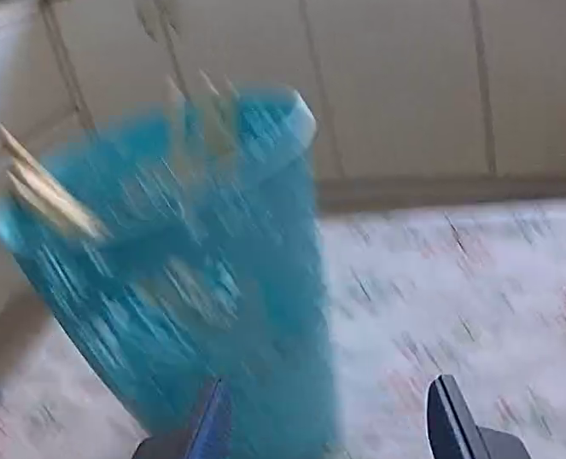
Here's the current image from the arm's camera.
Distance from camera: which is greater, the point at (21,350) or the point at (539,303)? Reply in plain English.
The point at (21,350) lies farther out.
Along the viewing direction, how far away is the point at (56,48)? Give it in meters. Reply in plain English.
Somewhere near 1.39m.
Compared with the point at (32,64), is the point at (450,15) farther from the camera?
no
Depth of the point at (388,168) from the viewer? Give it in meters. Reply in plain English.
Close to 1.25m.
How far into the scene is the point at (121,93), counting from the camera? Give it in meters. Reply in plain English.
1.42m, roughly.
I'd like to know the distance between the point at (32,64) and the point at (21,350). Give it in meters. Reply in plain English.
Just about 0.78m.
